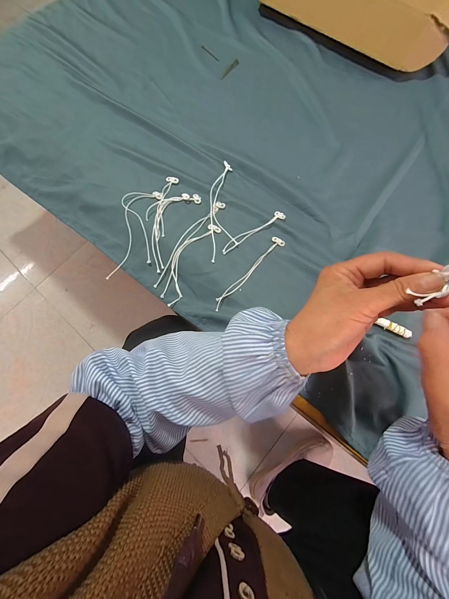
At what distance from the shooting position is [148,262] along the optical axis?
424mm

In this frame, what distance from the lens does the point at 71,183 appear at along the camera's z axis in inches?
18.91

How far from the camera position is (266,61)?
1.865 feet

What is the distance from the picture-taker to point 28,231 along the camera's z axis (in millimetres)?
1009

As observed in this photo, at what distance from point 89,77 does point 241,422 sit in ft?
3.273

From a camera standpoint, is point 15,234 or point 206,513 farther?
point 15,234

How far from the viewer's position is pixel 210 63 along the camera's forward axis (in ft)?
1.899

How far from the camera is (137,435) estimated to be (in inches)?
9.79

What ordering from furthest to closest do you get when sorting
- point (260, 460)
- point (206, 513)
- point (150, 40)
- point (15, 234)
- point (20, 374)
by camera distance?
point (15, 234)
point (20, 374)
point (260, 460)
point (150, 40)
point (206, 513)

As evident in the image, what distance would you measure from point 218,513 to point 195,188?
0.485m

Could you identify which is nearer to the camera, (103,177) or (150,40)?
(103,177)

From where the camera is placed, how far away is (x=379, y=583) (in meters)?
0.242

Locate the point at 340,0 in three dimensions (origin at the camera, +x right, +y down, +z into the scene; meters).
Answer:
(0.260, -0.674, 0.557)

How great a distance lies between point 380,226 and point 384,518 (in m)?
0.414

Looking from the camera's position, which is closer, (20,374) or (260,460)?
(260,460)

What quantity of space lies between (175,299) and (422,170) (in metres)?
0.512

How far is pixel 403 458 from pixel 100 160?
0.645m

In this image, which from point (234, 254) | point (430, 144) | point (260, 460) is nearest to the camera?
point (234, 254)

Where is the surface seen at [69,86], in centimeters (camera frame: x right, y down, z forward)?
(-35.3, -48.3, 56.1)

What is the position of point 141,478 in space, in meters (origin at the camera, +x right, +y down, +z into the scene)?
(-0.081, 0.175, 0.242)

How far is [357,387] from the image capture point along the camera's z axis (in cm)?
35.1

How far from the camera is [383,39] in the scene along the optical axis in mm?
529

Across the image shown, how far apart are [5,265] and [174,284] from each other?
1.006 meters
